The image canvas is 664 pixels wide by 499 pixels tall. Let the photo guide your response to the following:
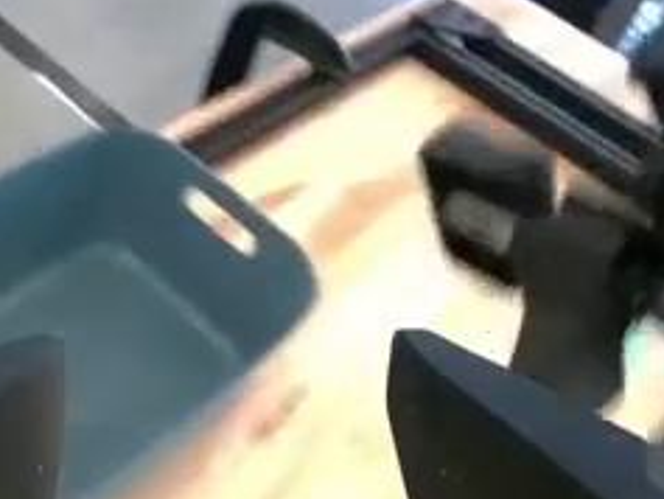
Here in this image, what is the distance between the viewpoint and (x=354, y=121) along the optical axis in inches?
26.42

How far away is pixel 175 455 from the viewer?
43.3cm

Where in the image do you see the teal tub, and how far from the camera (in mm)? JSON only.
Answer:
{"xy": [74, 309], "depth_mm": 464}

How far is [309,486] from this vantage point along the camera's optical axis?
0.451m

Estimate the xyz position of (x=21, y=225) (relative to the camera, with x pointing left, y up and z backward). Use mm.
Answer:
(155, 12, -434)

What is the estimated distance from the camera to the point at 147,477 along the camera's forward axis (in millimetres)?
419

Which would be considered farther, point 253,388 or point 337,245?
point 337,245

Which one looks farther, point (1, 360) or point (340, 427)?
point (340, 427)

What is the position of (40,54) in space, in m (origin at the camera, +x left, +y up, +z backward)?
(0.637, 0.429, -1.907)

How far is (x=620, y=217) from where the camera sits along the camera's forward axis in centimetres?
25.7

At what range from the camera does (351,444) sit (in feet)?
1.568

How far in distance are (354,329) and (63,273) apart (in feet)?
0.553

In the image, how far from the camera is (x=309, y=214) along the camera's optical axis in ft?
1.920

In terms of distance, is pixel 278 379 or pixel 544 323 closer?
pixel 544 323

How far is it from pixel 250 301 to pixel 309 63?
262 mm

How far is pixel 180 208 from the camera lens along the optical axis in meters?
0.473

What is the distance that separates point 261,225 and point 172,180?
0.183ft

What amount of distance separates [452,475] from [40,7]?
214.1 cm
